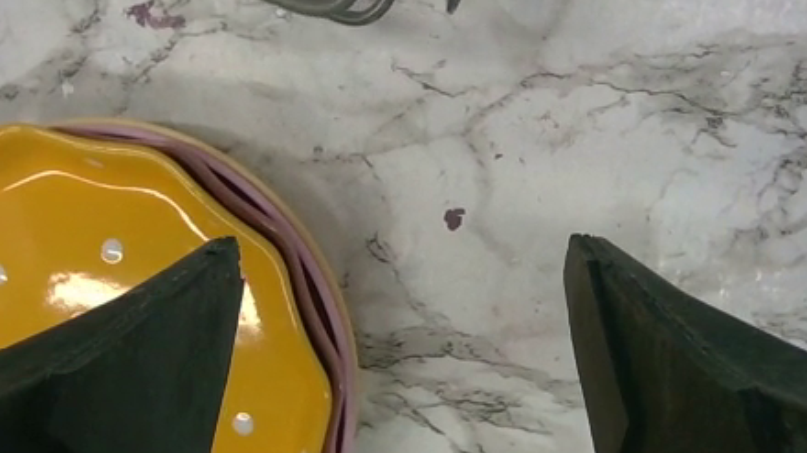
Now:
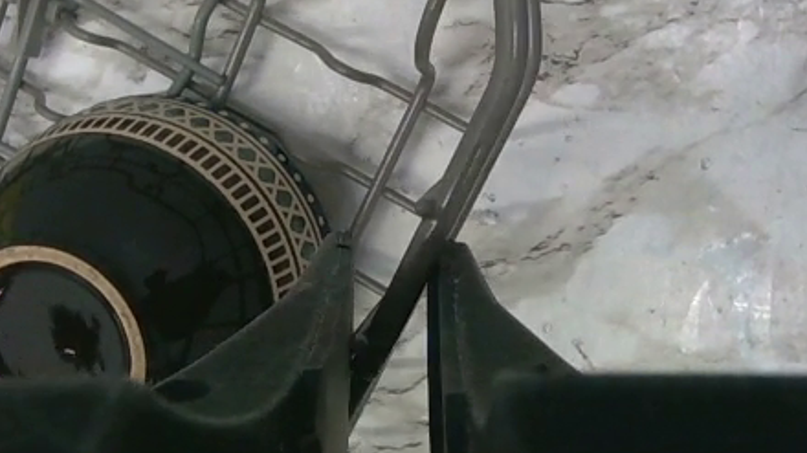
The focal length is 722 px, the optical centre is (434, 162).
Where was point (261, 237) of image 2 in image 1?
out of view
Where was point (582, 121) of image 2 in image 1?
out of view
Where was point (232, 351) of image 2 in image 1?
on the gripper
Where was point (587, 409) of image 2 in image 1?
on the gripper
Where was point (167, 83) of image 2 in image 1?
out of view
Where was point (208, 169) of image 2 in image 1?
out of view
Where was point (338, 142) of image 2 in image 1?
out of view
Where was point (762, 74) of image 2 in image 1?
out of view
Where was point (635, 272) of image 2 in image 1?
out of view
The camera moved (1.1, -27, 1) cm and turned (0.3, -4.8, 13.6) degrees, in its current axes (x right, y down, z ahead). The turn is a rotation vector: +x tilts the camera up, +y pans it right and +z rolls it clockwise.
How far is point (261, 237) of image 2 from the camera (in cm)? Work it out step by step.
Match in image 1: out of view, so can't triangulate
Estimated depth ~ 18.8 cm
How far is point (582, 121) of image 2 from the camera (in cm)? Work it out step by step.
Match in image 1: out of view, so can't triangulate
Estimated depth ~ 21.5 cm
